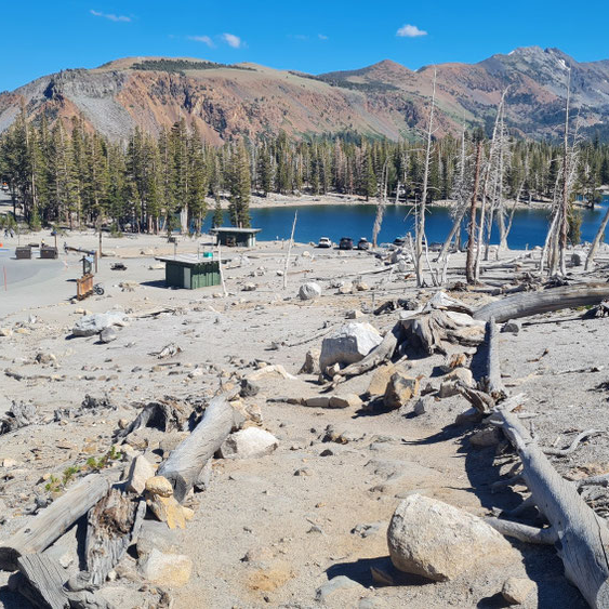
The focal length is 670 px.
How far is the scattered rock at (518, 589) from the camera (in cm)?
566.8
